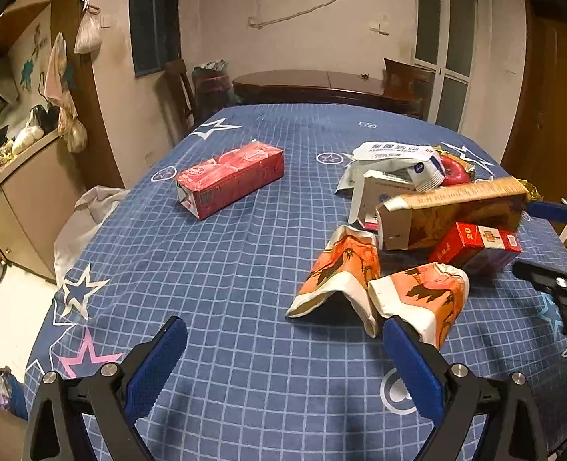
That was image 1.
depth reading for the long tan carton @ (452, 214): 0.18 m
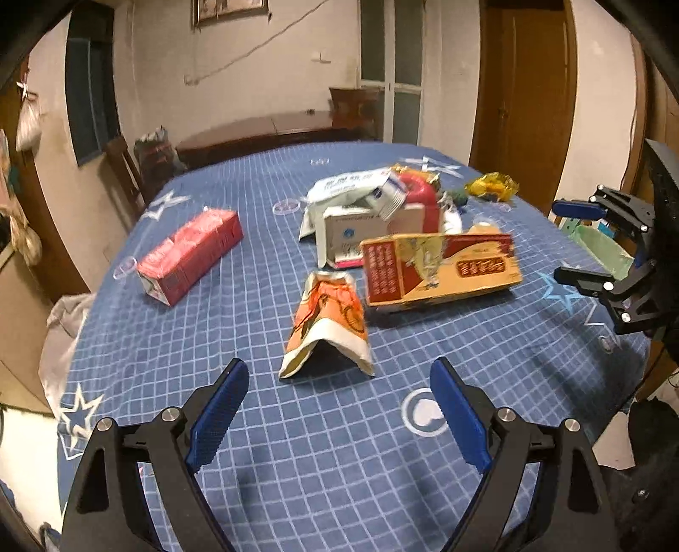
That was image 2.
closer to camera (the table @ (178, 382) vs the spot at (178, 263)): the table @ (178, 382)
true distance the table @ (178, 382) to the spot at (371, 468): 0.16 m
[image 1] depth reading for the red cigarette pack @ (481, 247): 0.16 m
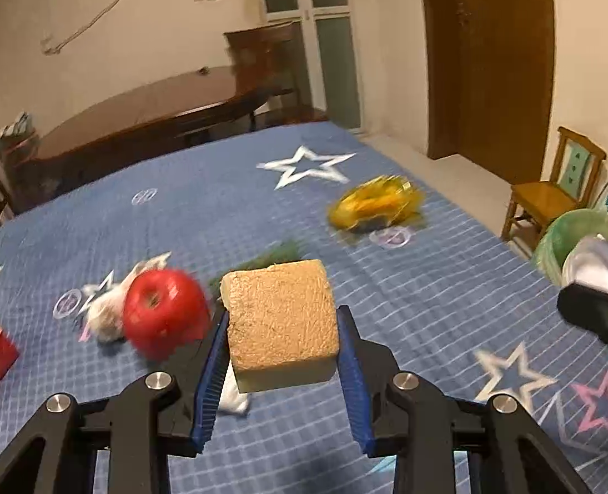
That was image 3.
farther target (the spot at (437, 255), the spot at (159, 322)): the spot at (437, 255)
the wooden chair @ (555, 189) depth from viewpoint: 1.15 m
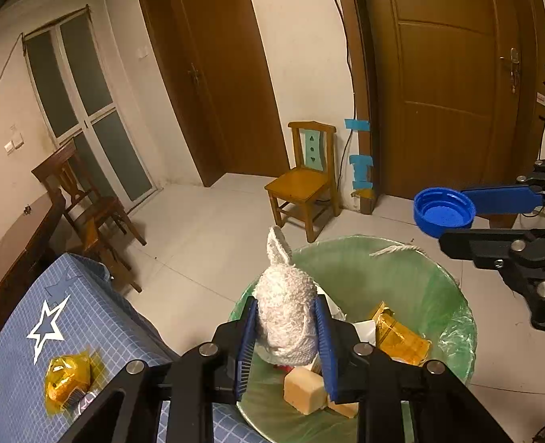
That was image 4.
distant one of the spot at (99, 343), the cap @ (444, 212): the spot at (99, 343)
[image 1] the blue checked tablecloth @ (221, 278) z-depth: 0.20 m
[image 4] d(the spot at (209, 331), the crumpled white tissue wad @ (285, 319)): 1.03 m
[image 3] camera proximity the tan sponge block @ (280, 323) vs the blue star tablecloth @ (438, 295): the tan sponge block
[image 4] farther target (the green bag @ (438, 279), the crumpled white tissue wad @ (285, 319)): the green bag
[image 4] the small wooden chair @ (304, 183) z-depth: 1.18 m
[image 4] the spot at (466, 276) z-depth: 0.84 m
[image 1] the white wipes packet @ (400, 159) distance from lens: 0.23 m
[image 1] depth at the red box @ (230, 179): 0.27 m
